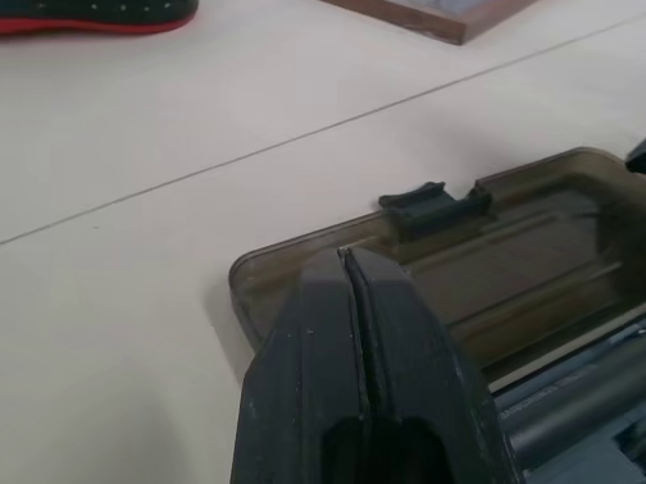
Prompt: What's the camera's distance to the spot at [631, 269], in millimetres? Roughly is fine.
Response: That's 219mm.

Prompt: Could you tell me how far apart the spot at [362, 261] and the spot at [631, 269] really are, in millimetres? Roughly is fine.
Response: About 182mm, straight-line.

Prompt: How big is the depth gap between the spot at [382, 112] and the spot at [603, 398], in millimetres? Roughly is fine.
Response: The gap is 165mm.

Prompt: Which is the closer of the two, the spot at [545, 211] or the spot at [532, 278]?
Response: It looks like the spot at [532, 278] is nearer.

